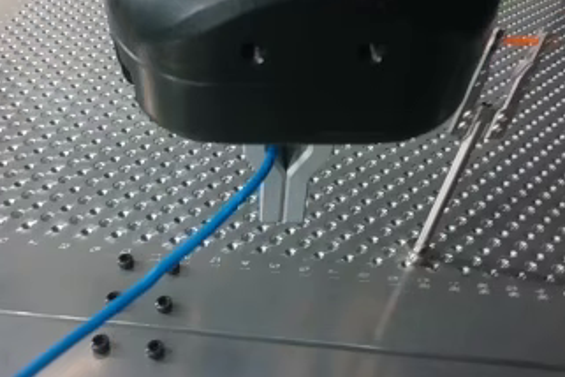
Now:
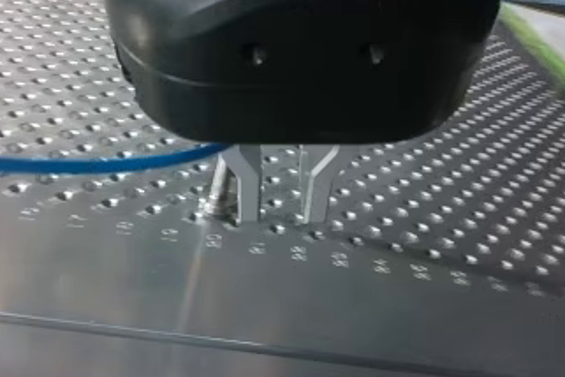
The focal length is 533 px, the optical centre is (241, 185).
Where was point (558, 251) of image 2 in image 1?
out of view
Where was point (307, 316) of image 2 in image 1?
[499, 335]
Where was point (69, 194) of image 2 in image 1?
[322, 253]
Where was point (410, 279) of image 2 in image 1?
[564, 303]
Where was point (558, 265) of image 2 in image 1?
out of view
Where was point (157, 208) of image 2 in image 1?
[379, 259]
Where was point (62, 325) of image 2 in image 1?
[354, 347]
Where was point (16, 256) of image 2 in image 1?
[311, 302]
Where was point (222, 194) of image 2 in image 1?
[424, 248]
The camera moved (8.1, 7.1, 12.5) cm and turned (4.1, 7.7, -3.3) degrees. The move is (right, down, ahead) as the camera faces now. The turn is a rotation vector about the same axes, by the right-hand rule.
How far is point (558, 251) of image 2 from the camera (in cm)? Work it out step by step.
Same point in image 1: out of view, so can't triangulate
Depth ≈ 29.6 cm
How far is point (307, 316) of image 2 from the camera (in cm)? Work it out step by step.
Same point in image 1: (499, 335)
Lens distortion: small
With the camera's turn undone = (499, 335) rotated by (-4.1, -7.7, 3.3) degrees = (411, 380)
Disparity in x = 411 − 307 = 104 px
Pixels from centre = 411 − 241 = 170 px
Depth = (focal length × move right − pixels from centre × move ahead) ÷ disparity = (533 × 8.1 − 170 × 12.5) ÷ 104 = (4317.3 − 2125) ÷ 104 = 2192.3 ÷ 104 = 21.1 cm
